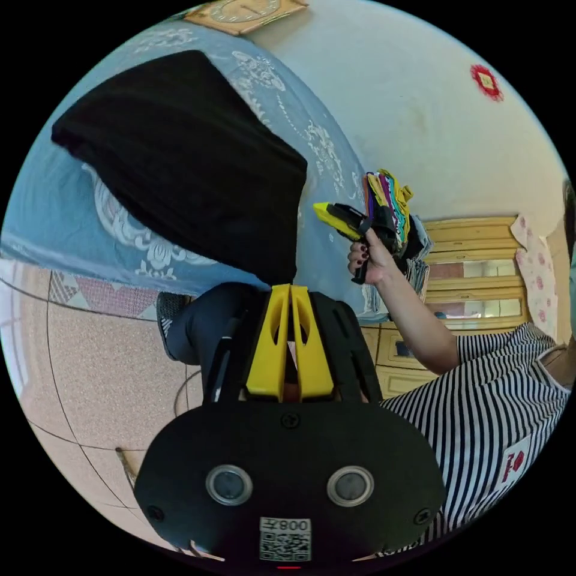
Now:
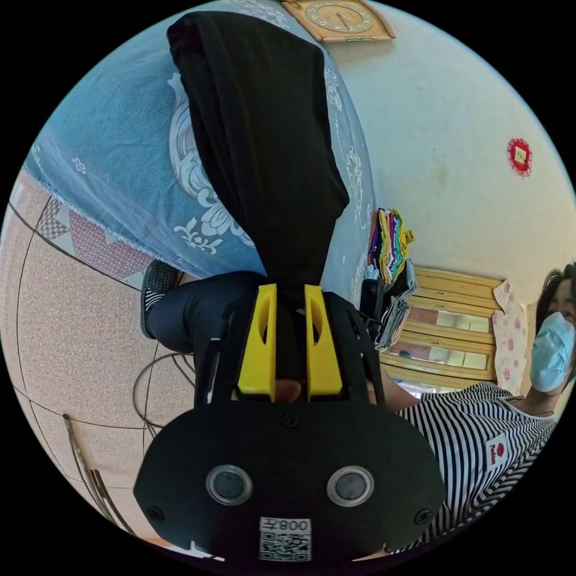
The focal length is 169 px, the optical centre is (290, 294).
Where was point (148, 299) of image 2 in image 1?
[164, 327]
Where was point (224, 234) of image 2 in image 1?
[171, 263]
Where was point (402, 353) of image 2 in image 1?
[437, 315]
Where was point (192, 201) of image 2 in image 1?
[134, 249]
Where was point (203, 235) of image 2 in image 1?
[157, 269]
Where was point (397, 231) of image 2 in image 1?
[392, 190]
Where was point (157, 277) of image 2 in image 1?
[167, 305]
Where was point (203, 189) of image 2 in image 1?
[137, 237]
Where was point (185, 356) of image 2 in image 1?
hidden
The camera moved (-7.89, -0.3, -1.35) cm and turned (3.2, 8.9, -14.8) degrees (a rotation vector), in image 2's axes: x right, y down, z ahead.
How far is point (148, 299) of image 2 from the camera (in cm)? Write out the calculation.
Same point in image 1: (164, 327)
Lens distortion: too large to triangulate
Depth by eye ≈ 44.3 cm
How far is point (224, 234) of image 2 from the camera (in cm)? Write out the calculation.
Same point in image 1: (171, 263)
Lens distortion: too large to triangulate
Depth by eye ≈ 15.5 cm
